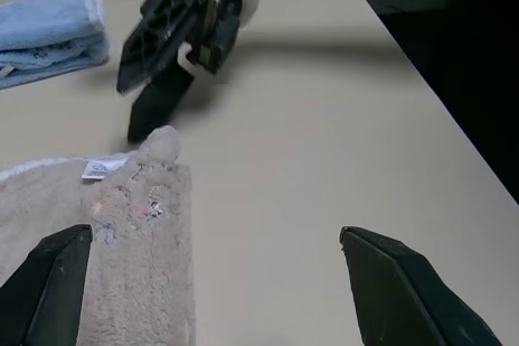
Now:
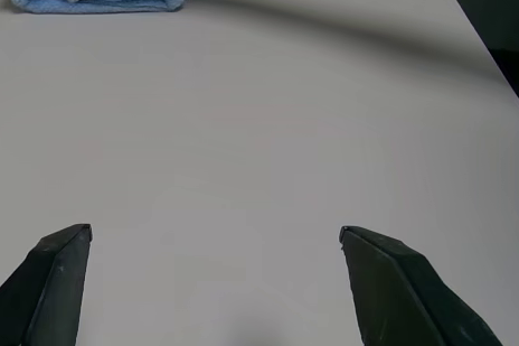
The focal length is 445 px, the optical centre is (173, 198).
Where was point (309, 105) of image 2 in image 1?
[239, 136]
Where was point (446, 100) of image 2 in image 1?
[364, 101]
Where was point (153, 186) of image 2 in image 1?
[103, 254]
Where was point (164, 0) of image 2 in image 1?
[90, 56]
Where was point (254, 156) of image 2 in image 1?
[194, 200]
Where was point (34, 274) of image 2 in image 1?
on the gripper
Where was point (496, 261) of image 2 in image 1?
[426, 256]
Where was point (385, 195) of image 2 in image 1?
[319, 212]
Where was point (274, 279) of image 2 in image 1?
[228, 323]
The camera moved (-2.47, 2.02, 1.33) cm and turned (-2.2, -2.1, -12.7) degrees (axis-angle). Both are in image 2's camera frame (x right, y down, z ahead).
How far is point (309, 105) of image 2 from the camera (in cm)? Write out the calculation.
Same point in image 1: (239, 136)
Lens distortion: small
Corrected for the turn = (239, 136) rotated by (2.2, 2.1, 12.7) degrees = (270, 136)
Disparity in x = 270 − 309 = -39 px
Pixels from centre = 270 − 173 = 97 px
Depth = (focal length × move right − pixels from centre × move ahead) ÷ disparity = (445 × (-2.47) − 97 × 1.33) ÷ (-39) = (-1099.15 − 129.01) ÷ (-39) = -1228.16 ÷ (-39) = 31.5 cm
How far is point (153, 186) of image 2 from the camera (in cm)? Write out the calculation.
Same point in image 1: (103, 254)
Lens distortion: small
Corrected for the turn = (103, 254) rotated by (2.2, 2.1, 12.7) degrees = (111, 222)
Disparity in x = 111 − 153 = -42 px
Pixels from centre = 111 − 173 = -62 px
Depth = (focal length × move right − pixels from centre × move ahead) ÷ disparity = (445 × (-2.47) − (-62) × 1.33) ÷ (-42) = (-1099.15 − (-82.46)) ÷ (-42) = -1016.69 ÷ (-42) = 24.2 cm
